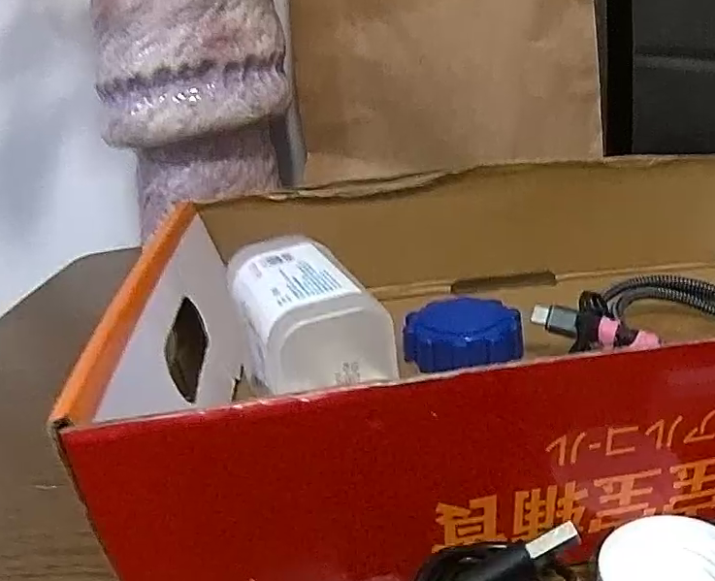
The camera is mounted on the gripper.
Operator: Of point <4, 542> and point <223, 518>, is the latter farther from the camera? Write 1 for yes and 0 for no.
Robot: 0
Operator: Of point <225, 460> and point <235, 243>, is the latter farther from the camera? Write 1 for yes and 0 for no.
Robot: 1
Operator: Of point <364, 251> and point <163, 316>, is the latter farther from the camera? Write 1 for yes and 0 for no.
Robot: 0
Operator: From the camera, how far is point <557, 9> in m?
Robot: about 0.435 meters
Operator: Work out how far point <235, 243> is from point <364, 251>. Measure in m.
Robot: about 0.069 meters
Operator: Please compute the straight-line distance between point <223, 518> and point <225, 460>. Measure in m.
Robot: about 0.018 meters
